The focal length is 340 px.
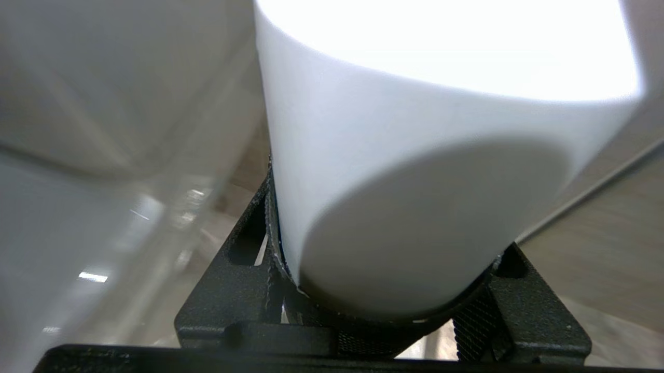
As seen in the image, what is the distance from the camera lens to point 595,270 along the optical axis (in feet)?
1.34

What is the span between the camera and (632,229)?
34.4 centimetres

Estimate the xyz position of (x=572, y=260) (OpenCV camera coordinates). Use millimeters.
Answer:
(295, 89, 405)

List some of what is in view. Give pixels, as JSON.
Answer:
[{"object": "fat white bottle", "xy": [415, 171]}]

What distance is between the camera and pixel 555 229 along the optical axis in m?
0.37

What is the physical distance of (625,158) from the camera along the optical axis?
0.961 ft

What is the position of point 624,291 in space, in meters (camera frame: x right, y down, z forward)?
(0.381, 0.135, 0.429)

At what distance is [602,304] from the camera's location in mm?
461

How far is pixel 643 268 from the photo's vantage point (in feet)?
1.27

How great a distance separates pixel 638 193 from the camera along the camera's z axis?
1.019 feet

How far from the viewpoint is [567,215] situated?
0.35 m
